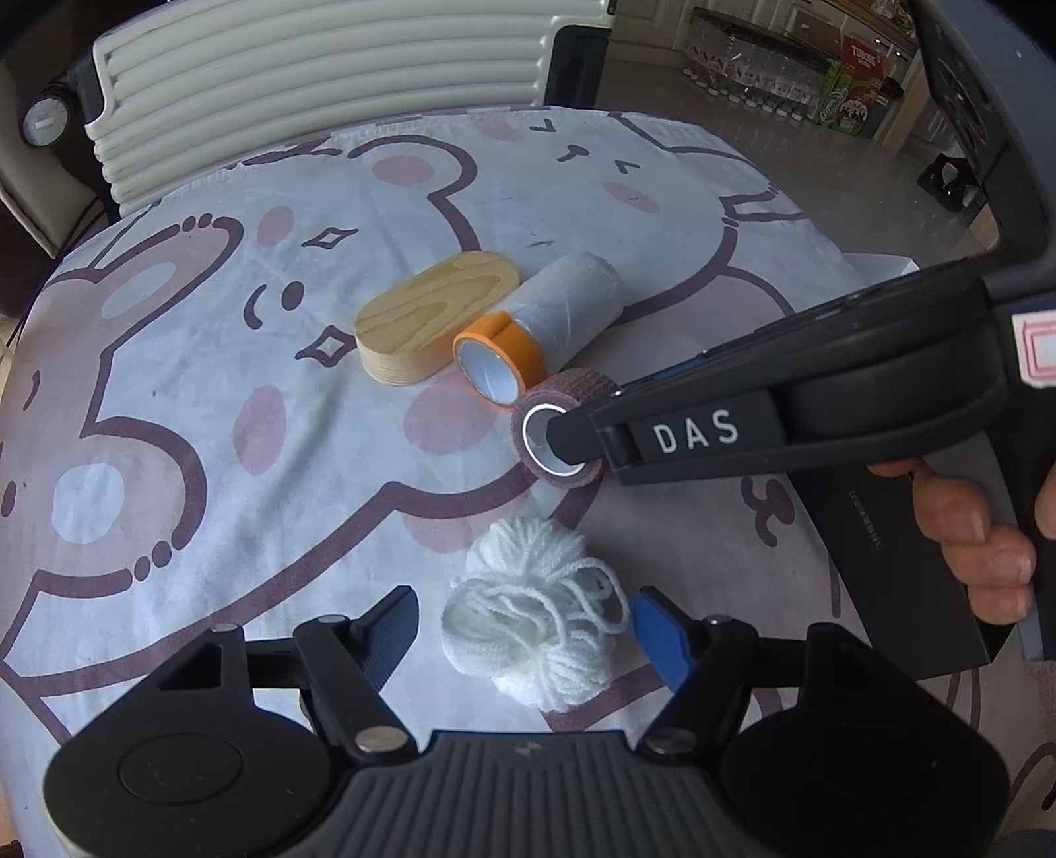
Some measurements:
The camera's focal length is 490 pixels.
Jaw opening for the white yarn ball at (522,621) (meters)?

I'd estimate 0.054 meters.

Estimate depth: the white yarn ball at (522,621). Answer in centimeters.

I'd estimate 14.6 centimeters.

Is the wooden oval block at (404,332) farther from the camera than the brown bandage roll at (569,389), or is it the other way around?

The wooden oval block is farther.

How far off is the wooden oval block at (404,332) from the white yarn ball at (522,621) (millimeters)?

Around 145 millimeters.

